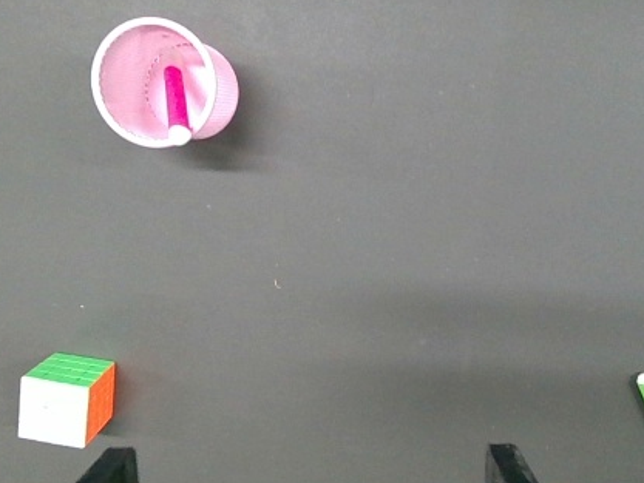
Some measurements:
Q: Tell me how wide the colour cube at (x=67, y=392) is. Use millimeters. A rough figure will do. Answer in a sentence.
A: Side to side, the width of the colour cube at (x=67, y=392) is about 79 mm.
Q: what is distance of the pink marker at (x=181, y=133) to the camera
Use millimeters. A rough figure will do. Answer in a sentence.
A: The pink marker at (x=181, y=133) sits 418 mm from the camera.
